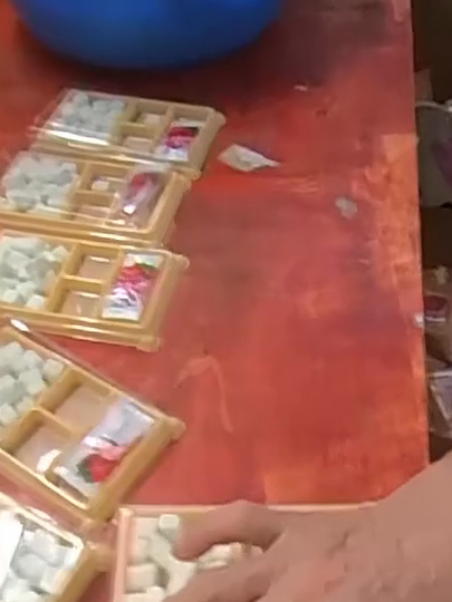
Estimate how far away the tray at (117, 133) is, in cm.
60.1
